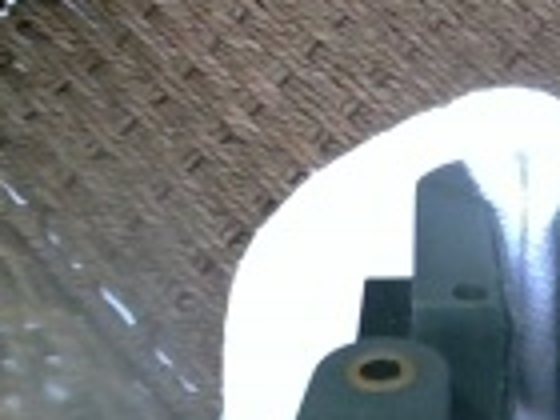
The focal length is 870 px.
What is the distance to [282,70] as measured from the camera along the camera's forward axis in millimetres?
270

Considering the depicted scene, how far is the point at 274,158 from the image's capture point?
26.5cm

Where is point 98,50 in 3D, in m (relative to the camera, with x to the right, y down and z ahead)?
(-0.056, -0.051, 0.290)

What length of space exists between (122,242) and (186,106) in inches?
1.80

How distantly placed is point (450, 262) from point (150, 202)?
197 mm

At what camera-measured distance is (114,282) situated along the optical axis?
0.888 ft

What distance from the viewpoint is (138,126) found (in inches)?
11.10

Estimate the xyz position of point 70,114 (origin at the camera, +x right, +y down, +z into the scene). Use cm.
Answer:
(-6.4, -3.0, 28.8)

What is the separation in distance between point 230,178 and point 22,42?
0.087 m

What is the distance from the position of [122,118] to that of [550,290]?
213 millimetres

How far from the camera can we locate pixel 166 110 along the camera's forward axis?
0.922ft

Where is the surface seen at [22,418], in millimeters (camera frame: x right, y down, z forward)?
(-51, 43, 193)

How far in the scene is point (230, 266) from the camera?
0.858ft

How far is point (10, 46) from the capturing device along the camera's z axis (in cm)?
29.9

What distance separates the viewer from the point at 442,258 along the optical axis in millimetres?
84

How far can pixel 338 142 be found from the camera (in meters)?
0.261

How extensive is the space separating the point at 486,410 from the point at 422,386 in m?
0.013

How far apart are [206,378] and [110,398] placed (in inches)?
1.27
